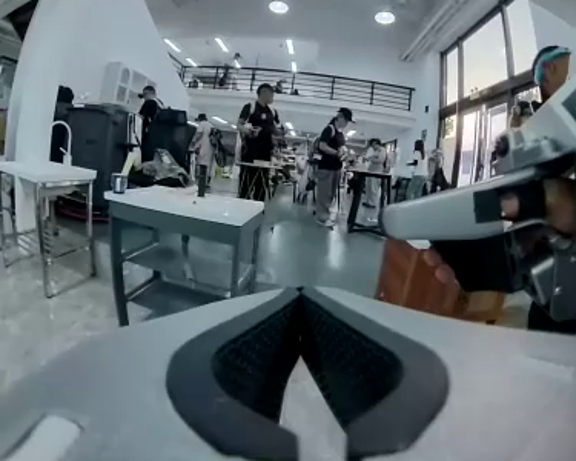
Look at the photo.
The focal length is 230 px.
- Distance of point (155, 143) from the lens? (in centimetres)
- 212.7 centimetres
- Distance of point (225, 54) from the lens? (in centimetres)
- 612.3 centimetres
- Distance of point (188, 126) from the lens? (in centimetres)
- 219.6 centimetres
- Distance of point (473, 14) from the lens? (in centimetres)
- 261.5 centimetres
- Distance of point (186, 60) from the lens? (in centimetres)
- 636.3 centimetres
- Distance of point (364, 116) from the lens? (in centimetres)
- 591.4 centimetres
